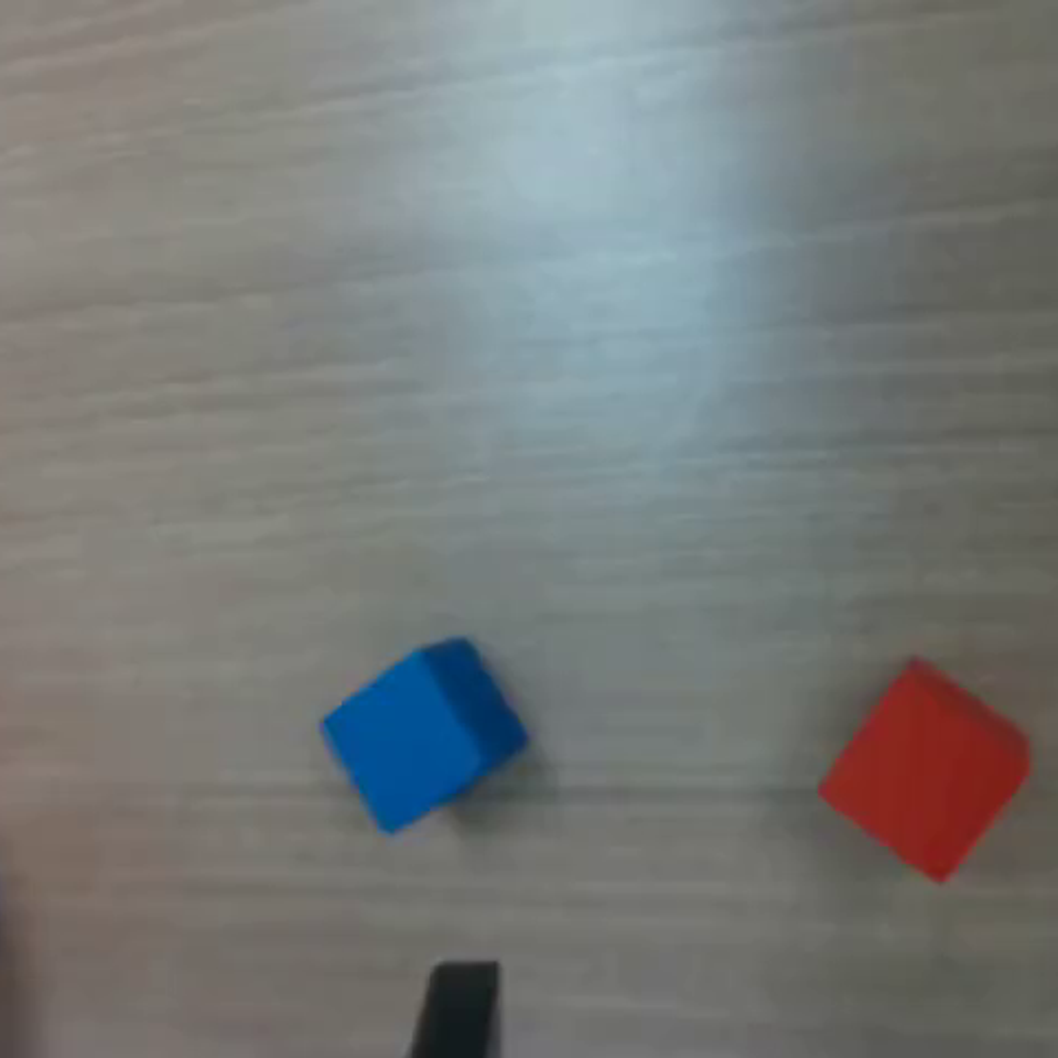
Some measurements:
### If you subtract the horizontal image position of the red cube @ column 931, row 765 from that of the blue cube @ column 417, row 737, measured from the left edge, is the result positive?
No.

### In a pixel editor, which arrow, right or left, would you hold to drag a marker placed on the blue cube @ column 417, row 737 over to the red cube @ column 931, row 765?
Right.

